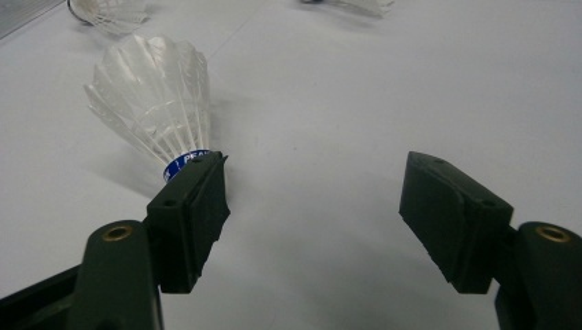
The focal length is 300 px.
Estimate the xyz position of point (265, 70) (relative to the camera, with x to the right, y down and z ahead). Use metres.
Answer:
(-0.017, -0.064, 0.202)

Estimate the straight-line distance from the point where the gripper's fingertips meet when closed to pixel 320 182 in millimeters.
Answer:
31

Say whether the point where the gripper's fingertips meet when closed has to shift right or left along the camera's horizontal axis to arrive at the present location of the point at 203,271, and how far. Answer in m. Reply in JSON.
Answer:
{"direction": "left", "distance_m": 0.045}

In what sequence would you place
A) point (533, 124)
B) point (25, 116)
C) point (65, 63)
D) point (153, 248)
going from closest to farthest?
point (153, 248) < point (533, 124) < point (25, 116) < point (65, 63)

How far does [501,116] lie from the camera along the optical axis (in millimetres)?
152

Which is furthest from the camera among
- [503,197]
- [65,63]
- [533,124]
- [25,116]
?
[65,63]

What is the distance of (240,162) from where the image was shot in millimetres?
156

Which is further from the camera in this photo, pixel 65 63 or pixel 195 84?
pixel 65 63

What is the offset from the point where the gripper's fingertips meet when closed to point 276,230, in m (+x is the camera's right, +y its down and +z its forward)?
(-0.015, 0.022, 0.018)

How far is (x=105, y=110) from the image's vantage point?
0.452 ft

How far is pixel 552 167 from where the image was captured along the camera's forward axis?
0.131m

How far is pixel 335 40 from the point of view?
213 mm

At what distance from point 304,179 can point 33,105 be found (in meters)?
0.217

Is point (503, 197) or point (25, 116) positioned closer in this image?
point (503, 197)

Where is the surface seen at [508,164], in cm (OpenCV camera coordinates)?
(9.9, 0.0, 13.5)

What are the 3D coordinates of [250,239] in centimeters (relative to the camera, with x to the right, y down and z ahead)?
(-1.7, 3.3, 12.9)

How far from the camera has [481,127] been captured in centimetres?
14.9

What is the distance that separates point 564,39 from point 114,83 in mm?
253

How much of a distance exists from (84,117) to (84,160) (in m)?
0.043

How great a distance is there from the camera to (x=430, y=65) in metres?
0.183

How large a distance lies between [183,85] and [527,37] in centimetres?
20.9

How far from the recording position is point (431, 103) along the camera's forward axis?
0.163 metres

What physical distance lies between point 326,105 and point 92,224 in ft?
0.451

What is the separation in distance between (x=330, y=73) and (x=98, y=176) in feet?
0.492

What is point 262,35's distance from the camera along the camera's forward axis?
231mm

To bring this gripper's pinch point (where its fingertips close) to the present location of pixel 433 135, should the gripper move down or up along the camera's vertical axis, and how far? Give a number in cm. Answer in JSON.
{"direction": "up", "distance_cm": 2.1}
